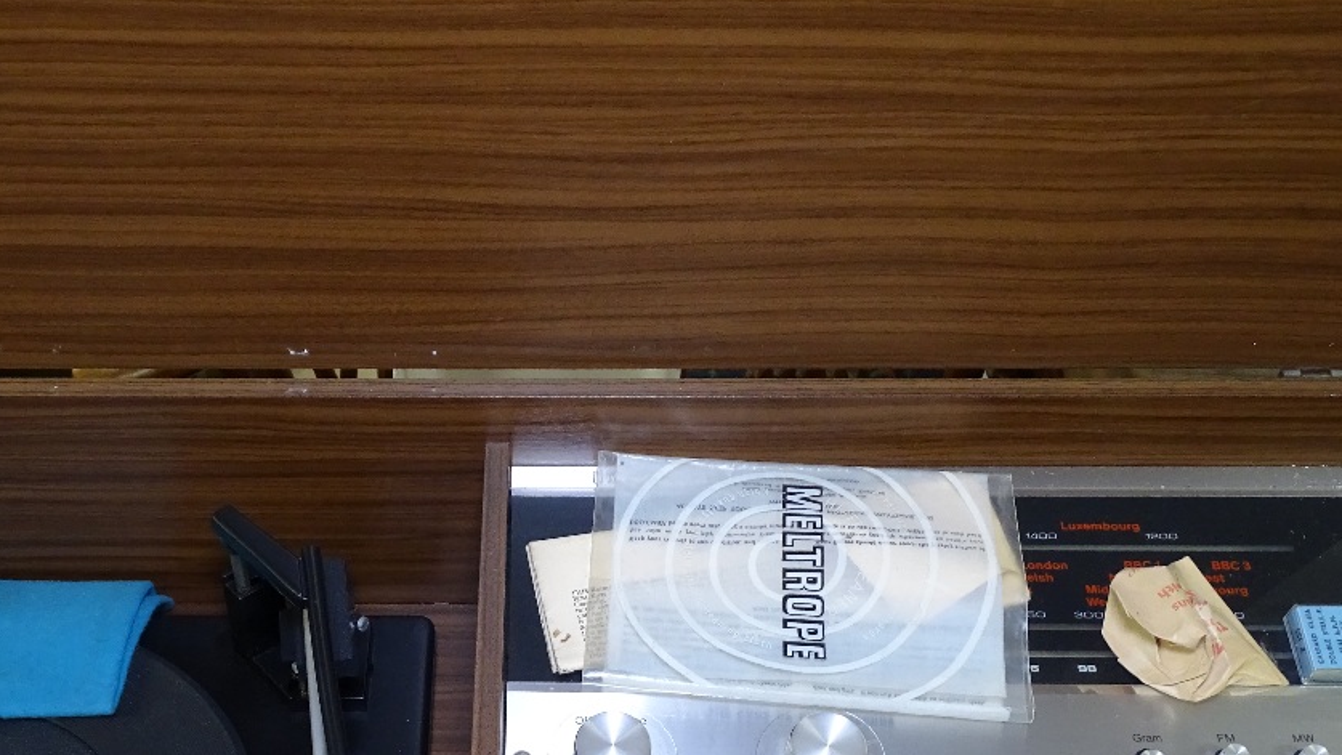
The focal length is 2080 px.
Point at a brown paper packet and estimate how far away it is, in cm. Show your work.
Location: (1182, 633)
Endpoints: (1108, 587), (1285, 685)
Span in the image = √((1285 - 1108)² + (685 - 587)²) = 202 px
Physical span ≈ 9.0 cm
Depth = focal length × physical span / span in the image = 2080 × 9.0 / 202 = 92.7 cm
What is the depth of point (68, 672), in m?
0.95
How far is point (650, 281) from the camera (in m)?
0.95
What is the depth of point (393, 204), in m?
0.92
